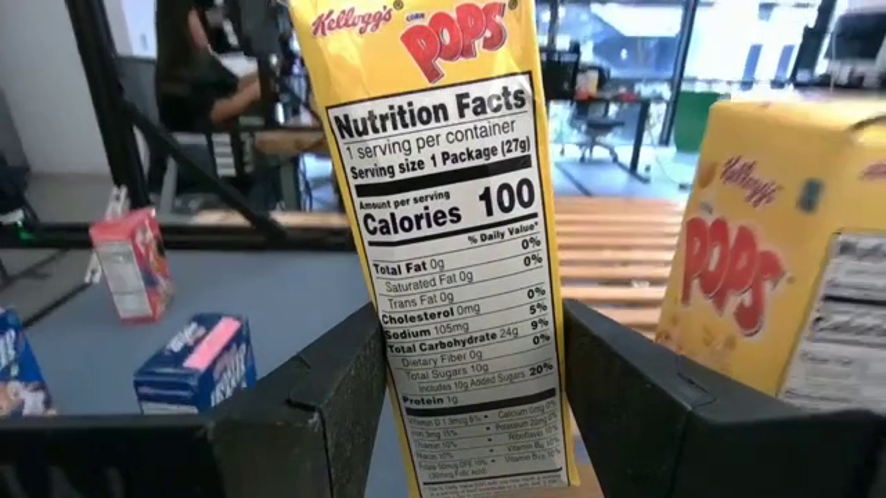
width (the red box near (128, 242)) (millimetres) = 69
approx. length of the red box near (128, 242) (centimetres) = 13
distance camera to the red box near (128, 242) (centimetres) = 50
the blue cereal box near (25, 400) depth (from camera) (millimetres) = 354
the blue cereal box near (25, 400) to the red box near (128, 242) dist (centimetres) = 19
